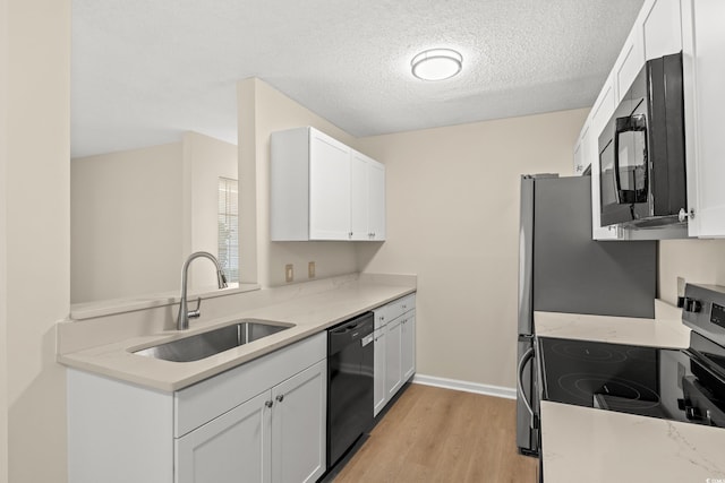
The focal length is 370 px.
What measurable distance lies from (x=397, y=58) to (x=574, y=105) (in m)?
1.65

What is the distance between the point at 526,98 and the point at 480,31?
3.57 feet

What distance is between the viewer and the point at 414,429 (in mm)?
2629

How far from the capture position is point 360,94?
2.77 m

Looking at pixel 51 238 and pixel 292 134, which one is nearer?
pixel 51 238

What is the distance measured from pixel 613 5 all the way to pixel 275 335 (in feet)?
7.19

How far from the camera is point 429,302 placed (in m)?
3.52

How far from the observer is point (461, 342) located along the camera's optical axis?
3.38 meters

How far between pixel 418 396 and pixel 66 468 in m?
2.46

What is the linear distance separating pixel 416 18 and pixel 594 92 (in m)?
1.66

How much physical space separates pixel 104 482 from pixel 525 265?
7.51 ft

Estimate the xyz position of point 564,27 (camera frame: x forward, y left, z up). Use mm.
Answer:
(1917, -1042, 1103)

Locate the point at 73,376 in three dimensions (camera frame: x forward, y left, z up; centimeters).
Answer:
(141, 109, -51)

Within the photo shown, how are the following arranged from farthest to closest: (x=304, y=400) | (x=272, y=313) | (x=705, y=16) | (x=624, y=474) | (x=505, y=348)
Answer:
(x=505, y=348)
(x=272, y=313)
(x=304, y=400)
(x=705, y=16)
(x=624, y=474)

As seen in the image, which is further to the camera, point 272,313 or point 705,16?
point 272,313

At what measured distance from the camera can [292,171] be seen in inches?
101

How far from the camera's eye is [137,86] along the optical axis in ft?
8.80

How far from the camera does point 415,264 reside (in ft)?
11.8

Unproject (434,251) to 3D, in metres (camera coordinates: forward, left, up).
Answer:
(3.52, -0.68, -0.10)

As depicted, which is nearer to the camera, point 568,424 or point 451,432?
point 568,424

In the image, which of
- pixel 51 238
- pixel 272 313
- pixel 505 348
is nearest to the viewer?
pixel 51 238

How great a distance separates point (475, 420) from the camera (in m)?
2.78

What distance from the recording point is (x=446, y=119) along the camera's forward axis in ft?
10.8
